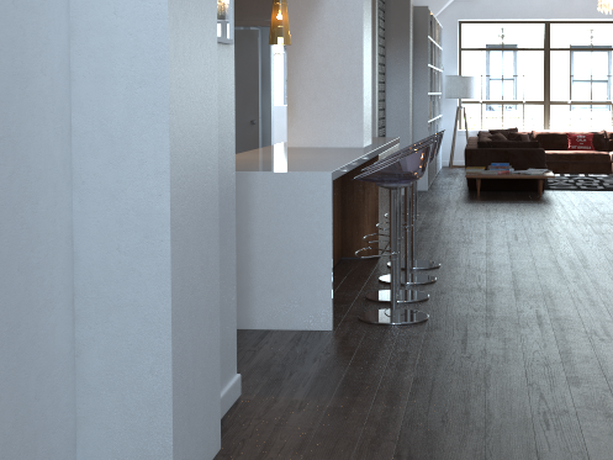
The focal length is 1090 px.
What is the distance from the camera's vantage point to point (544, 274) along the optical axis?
7666 mm

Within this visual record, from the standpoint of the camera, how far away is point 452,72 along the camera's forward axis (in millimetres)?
18789

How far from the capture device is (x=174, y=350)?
3.46 metres

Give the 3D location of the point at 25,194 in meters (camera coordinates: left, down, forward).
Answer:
(0.76, -0.10, 3.08)

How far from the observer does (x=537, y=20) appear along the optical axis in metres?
18.6

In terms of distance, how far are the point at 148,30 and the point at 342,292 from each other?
13.0 feet

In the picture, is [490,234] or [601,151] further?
[601,151]

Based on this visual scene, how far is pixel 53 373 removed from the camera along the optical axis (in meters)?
3.32

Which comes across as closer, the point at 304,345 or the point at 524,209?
the point at 304,345

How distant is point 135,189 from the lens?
3387mm

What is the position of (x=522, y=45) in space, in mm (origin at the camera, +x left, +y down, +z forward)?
(-3799, -3260, 18895)

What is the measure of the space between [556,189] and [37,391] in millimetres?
11811

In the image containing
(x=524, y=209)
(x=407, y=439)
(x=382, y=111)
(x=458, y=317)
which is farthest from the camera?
(x=382, y=111)

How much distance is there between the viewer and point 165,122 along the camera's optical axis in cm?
335

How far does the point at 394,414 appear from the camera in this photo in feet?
14.5

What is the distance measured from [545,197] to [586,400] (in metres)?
8.87

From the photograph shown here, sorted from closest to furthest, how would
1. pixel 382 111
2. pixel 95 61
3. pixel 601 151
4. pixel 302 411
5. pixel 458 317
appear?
1. pixel 95 61
2. pixel 302 411
3. pixel 458 317
4. pixel 382 111
5. pixel 601 151

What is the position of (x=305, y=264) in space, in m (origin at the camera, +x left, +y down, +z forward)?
(0.00, 0.18, 5.97)

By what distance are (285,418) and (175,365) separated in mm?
1047

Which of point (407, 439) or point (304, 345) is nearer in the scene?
point (407, 439)

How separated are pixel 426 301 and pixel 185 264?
340 centimetres

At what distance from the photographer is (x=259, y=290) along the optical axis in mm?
6025

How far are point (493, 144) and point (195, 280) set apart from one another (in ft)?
36.3
